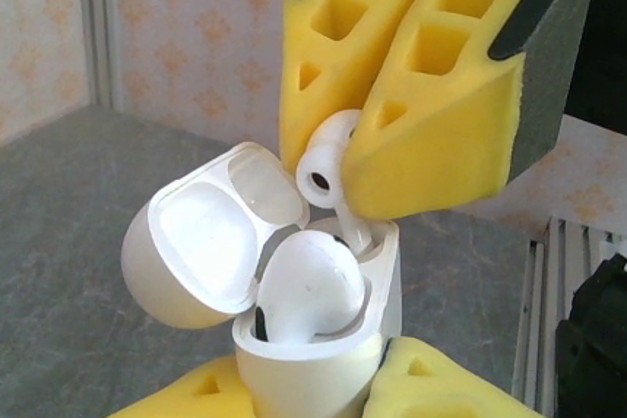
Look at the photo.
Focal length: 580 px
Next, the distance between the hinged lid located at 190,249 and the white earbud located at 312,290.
Taking depth into account, the hinged lid located at 190,249 and the white earbud located at 312,290 are 2 cm apart.
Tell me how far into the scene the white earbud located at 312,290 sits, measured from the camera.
The z-distance from the camera to the white earbud located at 312,290 is 8 cm.
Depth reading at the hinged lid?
The camera is separated from the hinged lid by 8 cm.
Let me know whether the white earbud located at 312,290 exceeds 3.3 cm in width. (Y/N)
N
